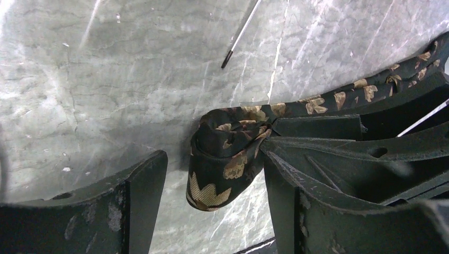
fingertip-to-thin metal shaft seen at [441, 106] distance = 5.8 inches
